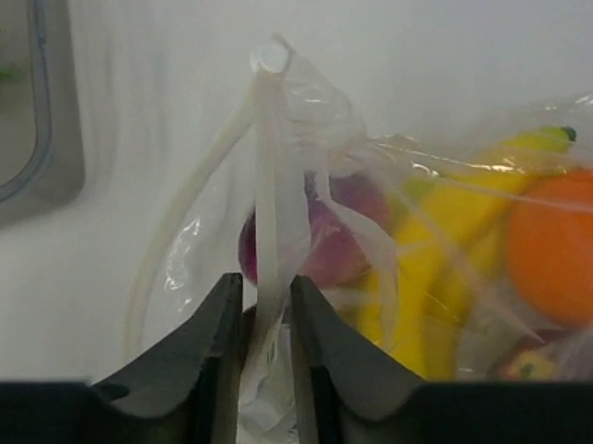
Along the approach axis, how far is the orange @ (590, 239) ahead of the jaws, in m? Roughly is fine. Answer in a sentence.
Ignoring sideways offset, the orange @ (590, 239) is ahead of the fingertips along the tool axis by 0.07m.
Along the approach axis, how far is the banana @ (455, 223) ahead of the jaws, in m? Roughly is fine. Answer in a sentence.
Ignoring sideways offset, the banana @ (455, 223) is ahead of the fingertips along the tool axis by 0.09m.
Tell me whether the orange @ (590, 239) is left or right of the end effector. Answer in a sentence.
With respect to the fingers, the orange @ (590, 239) is located on the right.
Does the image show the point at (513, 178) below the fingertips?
No.
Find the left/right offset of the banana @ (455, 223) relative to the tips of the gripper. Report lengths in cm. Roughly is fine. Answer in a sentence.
Compared with the fingertips, the banana @ (455, 223) sits off to the side by 9cm right.
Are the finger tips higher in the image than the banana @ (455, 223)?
No.
